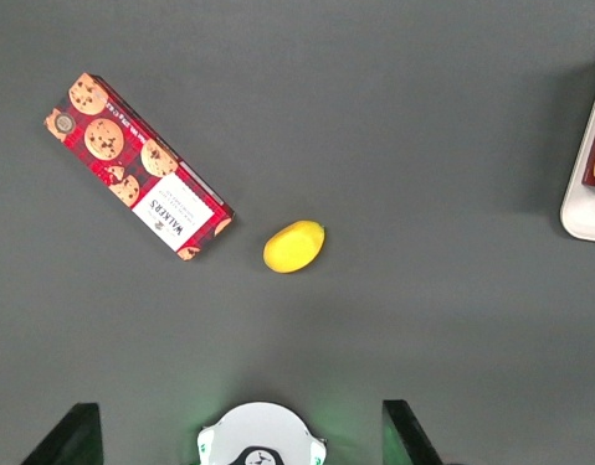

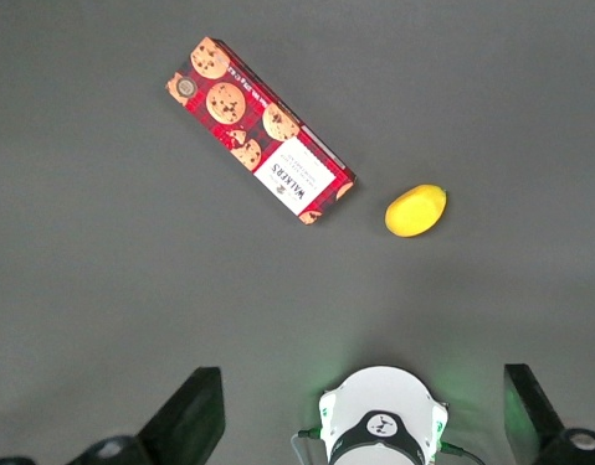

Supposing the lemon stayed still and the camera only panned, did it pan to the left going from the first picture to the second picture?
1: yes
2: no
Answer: 1
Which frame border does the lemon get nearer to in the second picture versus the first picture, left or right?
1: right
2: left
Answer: 1
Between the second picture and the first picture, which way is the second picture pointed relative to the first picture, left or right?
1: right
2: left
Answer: 2
